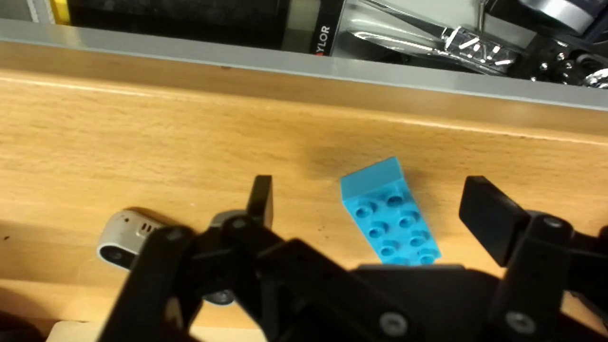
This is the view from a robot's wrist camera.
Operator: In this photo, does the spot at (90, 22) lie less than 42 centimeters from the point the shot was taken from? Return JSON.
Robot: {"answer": true}
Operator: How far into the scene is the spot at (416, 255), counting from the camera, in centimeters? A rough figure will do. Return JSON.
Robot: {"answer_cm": 20}
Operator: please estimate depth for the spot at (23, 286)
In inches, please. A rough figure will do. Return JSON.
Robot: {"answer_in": 10}
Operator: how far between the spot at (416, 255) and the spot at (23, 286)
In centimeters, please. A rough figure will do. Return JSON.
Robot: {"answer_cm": 27}
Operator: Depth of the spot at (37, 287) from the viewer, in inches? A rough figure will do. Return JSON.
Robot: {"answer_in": 10}
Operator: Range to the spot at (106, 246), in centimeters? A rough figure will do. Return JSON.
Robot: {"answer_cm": 19}
